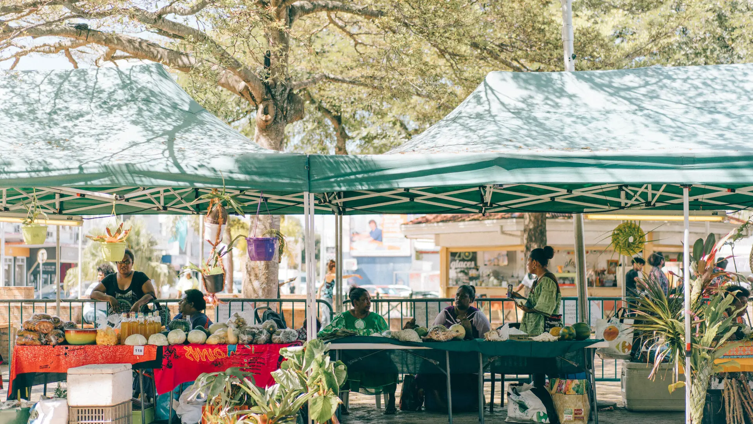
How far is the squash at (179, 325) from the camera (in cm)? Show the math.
Edge pixels: (167, 325), (191, 328)
Real size: about 21.6 cm
Apparent size = sqrt((191 - 167)^2 + (328 - 325)^2) = 24 px
Focal length: about 720 px
Depth = focal length * real size / apparent size = 720 * 21.6 / 24 = 648.0 cm
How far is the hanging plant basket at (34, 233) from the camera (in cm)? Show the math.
Edge pixels: (21, 233), (47, 233)
Real size: about 22.1 cm
Apparent size = 47 - 21 = 26 px
Depth = focal length * real size / apparent size = 720 * 22.1 / 26 = 612.0 cm
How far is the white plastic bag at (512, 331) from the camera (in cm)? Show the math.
Edge pixels: (497, 330), (527, 334)
Real size: about 29.4 cm
Apparent size = sqrt((527 - 497)^2 + (334 - 330)^2) = 30 px
Depth = focal length * real size / apparent size = 720 * 29.4 / 30 = 705.6 cm
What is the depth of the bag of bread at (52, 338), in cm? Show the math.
Edge pixels: (41, 342), (64, 334)
Real size: about 20.8 cm
Apparent size = sqrt((64 - 41)^2 + (342 - 334)^2) = 24 px
Depth = focal length * real size / apparent size = 720 * 20.8 / 24 = 624.0 cm
